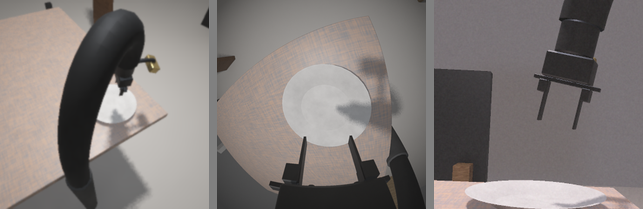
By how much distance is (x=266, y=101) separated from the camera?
289 millimetres

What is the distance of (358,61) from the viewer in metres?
0.201

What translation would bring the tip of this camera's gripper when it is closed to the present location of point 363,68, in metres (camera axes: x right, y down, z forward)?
(0.084, -0.128, 0.071)

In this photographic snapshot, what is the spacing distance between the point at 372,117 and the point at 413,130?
1.331 metres

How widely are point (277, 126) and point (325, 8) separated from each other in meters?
1.055

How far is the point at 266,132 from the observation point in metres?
0.349

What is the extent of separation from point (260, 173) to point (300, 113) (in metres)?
0.771

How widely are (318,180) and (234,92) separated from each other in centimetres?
56.4

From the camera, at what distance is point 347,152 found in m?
0.305

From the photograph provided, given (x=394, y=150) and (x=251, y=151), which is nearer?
(x=394, y=150)

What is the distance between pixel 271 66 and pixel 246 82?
5.11 inches

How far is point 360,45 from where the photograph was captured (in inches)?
7.29

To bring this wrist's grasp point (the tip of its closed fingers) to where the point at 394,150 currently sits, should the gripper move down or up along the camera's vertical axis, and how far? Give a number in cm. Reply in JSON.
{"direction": "down", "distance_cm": 11.7}

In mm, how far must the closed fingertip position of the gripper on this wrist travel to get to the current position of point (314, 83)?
141

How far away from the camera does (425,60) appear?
61.6 centimetres

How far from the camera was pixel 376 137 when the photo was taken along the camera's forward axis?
264 millimetres

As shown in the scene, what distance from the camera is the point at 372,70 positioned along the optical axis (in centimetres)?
20.1

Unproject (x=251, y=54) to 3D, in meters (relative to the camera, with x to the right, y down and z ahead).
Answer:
(-0.876, -0.632, 0.977)

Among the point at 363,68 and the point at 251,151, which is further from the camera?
the point at 251,151

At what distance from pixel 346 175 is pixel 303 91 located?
38.9cm

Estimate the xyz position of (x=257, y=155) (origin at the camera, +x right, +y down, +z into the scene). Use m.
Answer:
(-0.368, 0.293, 0.459)

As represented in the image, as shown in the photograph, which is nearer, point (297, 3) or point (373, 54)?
point (373, 54)

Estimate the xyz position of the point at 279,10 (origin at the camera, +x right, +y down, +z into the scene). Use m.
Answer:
(-0.465, -1.030, 0.721)

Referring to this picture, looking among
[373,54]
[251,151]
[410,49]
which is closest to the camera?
[373,54]

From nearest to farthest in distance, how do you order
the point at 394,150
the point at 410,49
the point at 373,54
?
1. the point at 373,54
2. the point at 394,150
3. the point at 410,49

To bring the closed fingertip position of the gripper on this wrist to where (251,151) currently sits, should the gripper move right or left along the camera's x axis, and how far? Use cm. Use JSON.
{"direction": "left", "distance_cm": 41.5}

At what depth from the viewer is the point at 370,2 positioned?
0.542m
